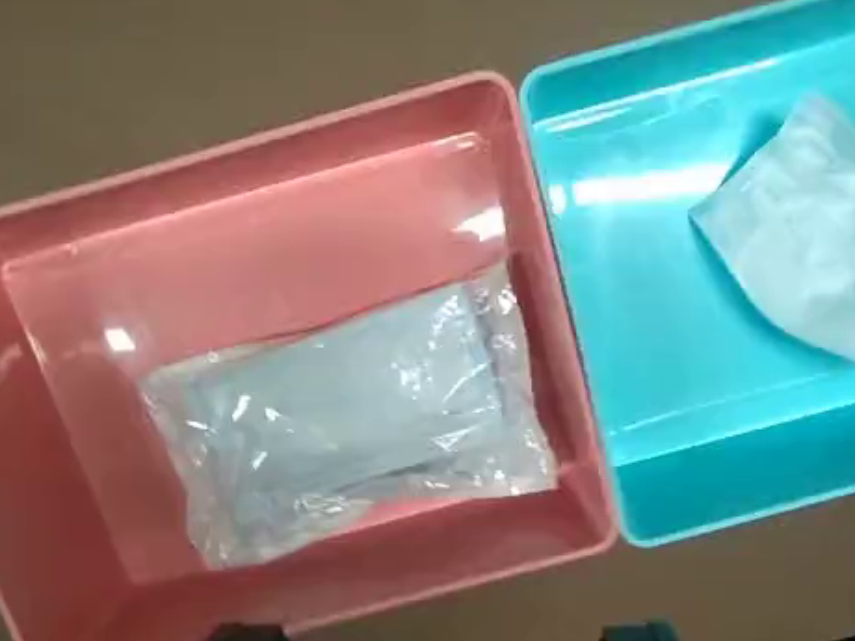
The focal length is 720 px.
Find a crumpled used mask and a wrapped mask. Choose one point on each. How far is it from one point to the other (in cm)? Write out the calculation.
Crumpled used mask: pixel (844, 231), depth ~ 41.5 cm
Wrapped mask: pixel (348, 417), depth ~ 42.4 cm
Difference across the image ~ 30.9 cm
Depth difference = 42.4 - 41.5 = 0.9 cm
Straight-line distance = sqrt(difference across the image**2 + depth difference**2) = sqrt(30.9**2 + 0.9**2) = 30.9 cm
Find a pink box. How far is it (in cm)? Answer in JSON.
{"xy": [4, 521], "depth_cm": 38.2}
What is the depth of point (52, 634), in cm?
40.1
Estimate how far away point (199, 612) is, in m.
0.436
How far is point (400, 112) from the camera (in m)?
0.340
